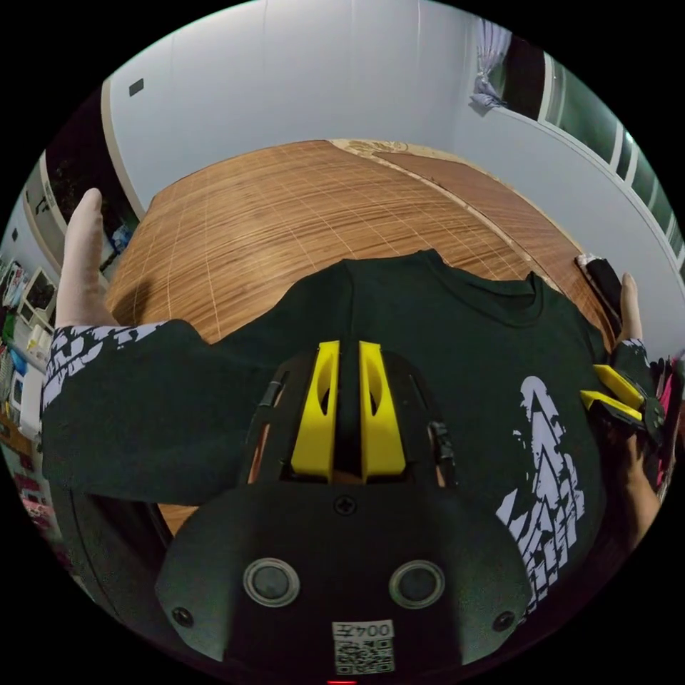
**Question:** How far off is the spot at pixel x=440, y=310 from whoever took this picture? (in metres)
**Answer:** Roughly 0.223 m.

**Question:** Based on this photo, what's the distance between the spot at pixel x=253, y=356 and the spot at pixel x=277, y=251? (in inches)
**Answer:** Roughly 6.6 in.

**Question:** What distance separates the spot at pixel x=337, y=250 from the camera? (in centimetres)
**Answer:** Roughly 26.8 cm.

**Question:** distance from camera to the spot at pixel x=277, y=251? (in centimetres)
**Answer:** Roughly 26.7 cm.

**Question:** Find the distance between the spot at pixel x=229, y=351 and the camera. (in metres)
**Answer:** Roughly 0.197 m.

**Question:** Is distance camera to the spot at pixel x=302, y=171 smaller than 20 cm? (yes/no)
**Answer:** No.

